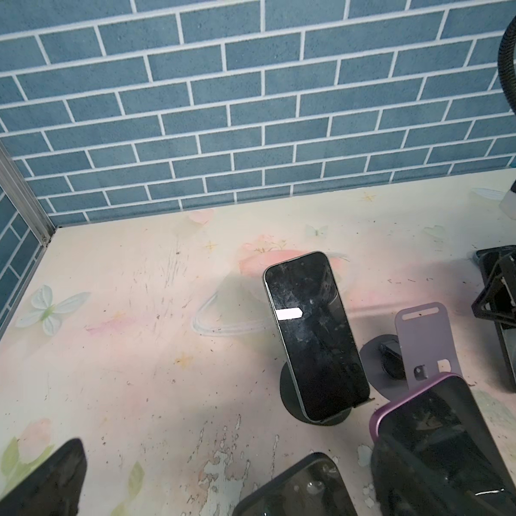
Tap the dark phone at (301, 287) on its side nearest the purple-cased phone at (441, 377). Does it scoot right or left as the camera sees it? left
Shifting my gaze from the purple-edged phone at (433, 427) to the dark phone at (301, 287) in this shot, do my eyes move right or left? left
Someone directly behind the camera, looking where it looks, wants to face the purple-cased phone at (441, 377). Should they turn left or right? right
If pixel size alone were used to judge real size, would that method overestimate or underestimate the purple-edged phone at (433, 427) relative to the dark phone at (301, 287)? overestimate
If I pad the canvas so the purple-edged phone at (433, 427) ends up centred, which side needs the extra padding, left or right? right
